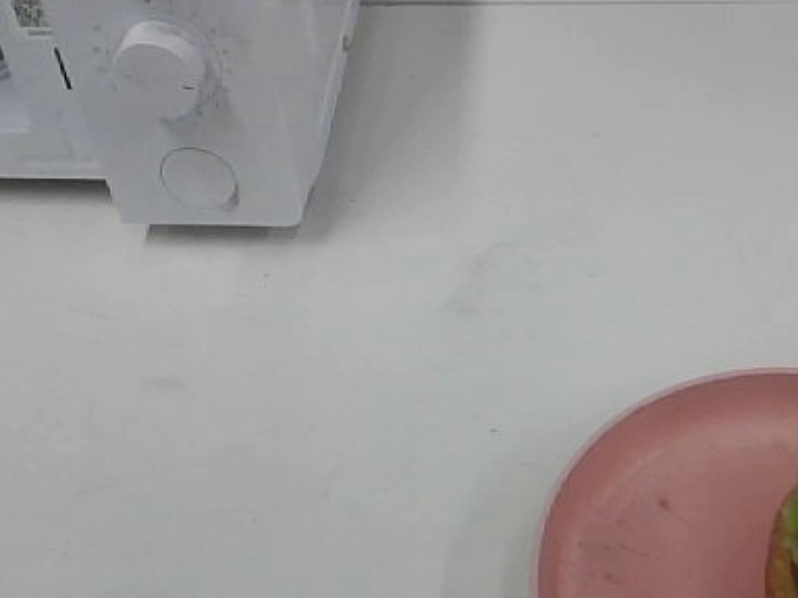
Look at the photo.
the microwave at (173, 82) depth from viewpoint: 443 millimeters
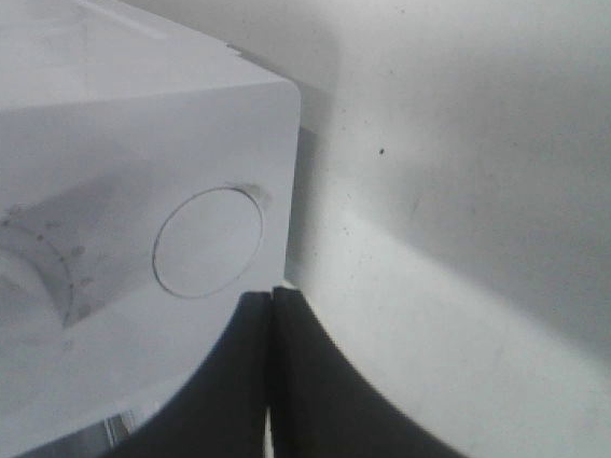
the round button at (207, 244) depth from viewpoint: 151 millimeters
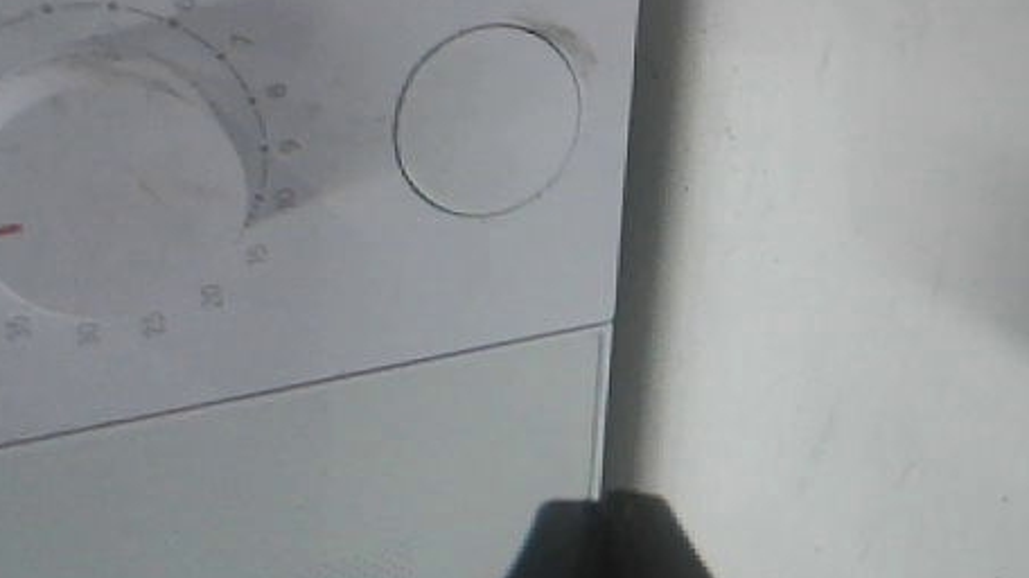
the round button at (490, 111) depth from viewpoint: 197 millimeters
